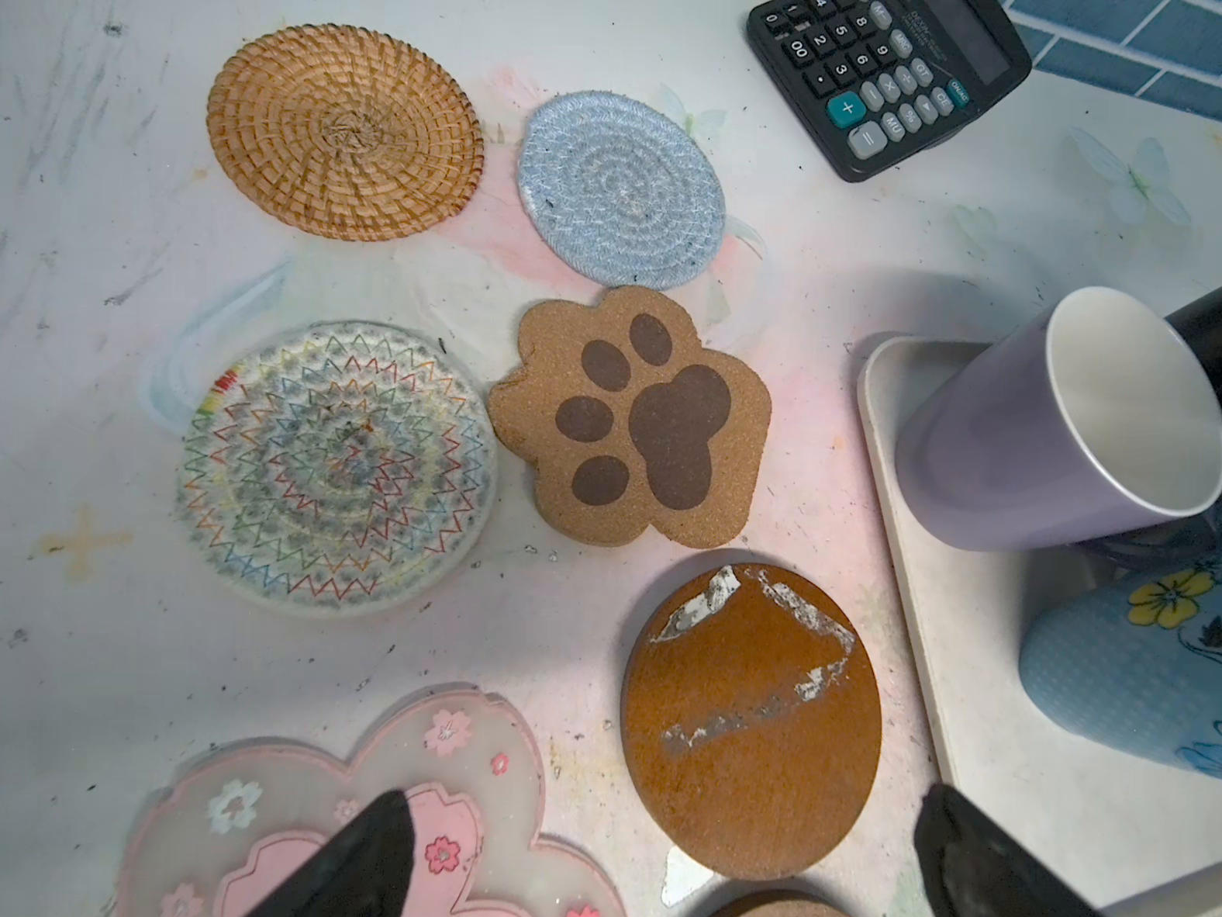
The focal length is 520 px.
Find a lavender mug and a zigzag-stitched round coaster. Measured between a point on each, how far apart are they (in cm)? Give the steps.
Lavender mug: at (1067, 441), depth ~ 18.4 cm
Zigzag-stitched round coaster: at (338, 473), depth ~ 19.2 cm
Difference across the image ~ 26.2 cm
Depth difference = 19.2 - 18.4 = 0.8 cm
Distance = sqrt(difference across the image**2 + depth difference**2) = sqrt(26.2**2 + 0.8**2) = 26.2 cm
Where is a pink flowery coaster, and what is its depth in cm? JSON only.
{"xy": [250, 812], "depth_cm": 16.2}
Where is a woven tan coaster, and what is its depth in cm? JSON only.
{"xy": [343, 130], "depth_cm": 22.5}
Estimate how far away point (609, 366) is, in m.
0.23
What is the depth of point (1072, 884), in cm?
23.8
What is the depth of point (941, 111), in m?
0.32
